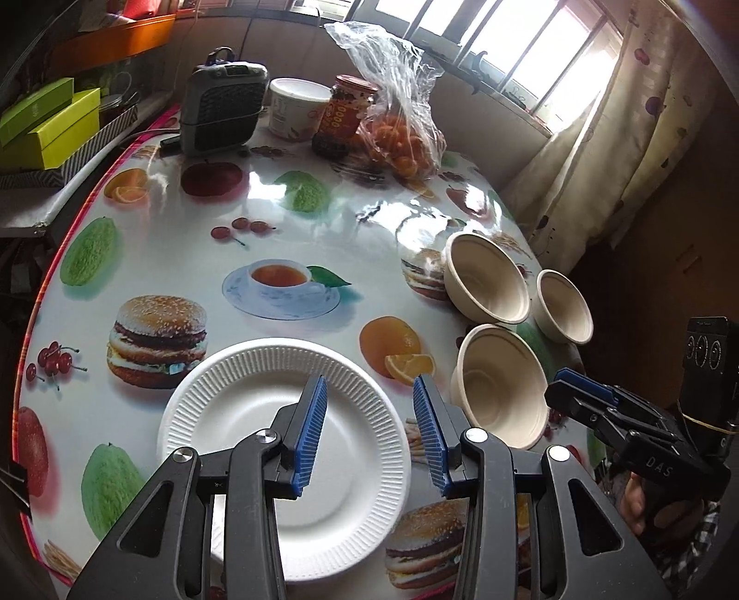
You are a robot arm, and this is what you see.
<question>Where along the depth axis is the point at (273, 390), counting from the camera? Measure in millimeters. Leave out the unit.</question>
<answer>191</answer>
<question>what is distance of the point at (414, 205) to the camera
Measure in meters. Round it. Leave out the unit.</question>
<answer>0.42</answer>
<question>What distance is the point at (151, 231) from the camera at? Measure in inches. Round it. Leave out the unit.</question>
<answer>9</answer>
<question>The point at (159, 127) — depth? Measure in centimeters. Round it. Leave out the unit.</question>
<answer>30</answer>
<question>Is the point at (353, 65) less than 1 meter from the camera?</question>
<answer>yes</answer>
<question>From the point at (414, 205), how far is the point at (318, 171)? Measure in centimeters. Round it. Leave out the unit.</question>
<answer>16</answer>
